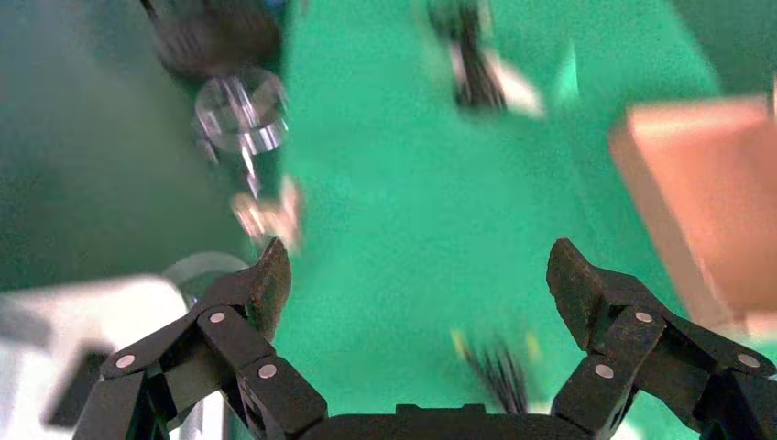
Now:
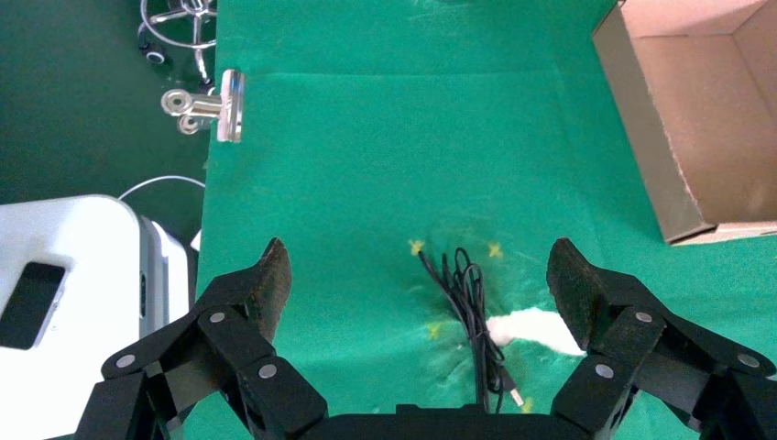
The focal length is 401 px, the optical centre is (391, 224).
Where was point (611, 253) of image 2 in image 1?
hidden
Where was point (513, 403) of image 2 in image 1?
out of view
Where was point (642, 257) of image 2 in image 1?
hidden
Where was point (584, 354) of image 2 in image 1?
hidden
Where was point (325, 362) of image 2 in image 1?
hidden
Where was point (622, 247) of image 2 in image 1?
hidden
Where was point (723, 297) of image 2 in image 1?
hidden
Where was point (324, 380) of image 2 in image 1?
hidden
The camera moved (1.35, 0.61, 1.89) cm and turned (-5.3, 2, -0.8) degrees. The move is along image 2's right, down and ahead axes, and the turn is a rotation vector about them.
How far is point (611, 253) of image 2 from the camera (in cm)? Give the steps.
Same point in image 1: hidden, so can't triangulate
Depth by eye: about 36.2 cm
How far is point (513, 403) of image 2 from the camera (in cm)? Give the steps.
Same point in image 1: out of view, so can't triangulate
Depth by eye: about 31.3 cm
